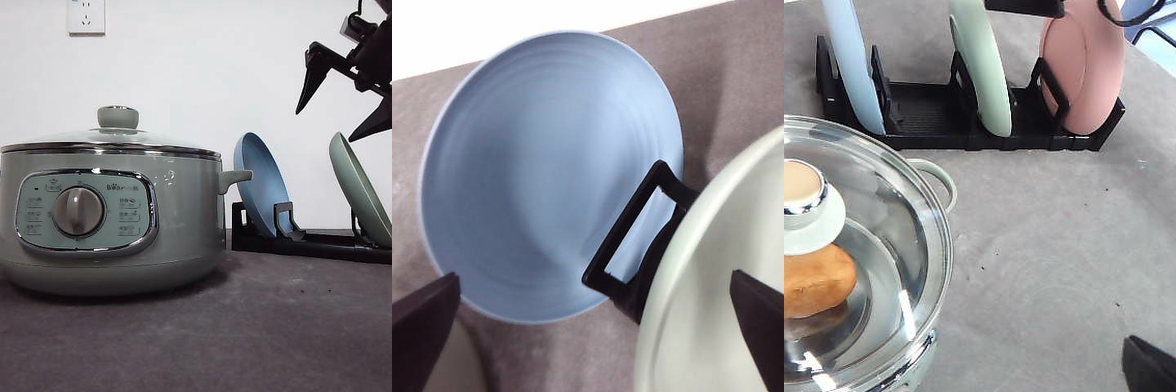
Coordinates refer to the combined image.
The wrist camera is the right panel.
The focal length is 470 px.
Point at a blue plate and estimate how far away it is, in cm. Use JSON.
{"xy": [852, 57], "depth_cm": 47.3}
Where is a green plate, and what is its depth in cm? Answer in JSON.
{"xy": [983, 62], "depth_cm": 51.6}
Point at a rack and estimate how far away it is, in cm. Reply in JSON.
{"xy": [963, 108], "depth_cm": 65.9}
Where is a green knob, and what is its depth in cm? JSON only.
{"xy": [788, 202], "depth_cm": 29.0}
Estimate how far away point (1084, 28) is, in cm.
57.9
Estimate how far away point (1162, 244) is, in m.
0.637
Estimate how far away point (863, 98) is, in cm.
51.0
